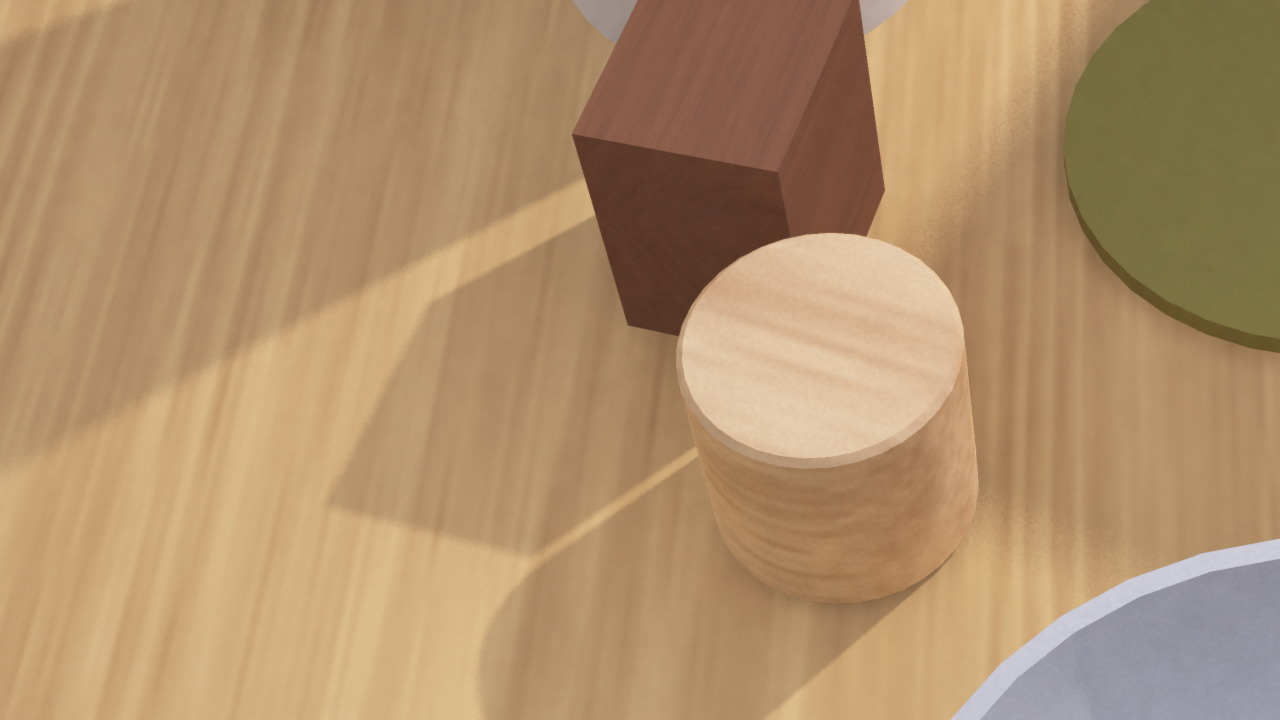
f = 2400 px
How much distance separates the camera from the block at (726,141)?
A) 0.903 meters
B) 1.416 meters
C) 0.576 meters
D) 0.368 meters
D
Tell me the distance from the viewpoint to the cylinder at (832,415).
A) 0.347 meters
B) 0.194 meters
A
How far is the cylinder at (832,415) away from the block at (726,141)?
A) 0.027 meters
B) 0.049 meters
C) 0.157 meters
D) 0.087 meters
B
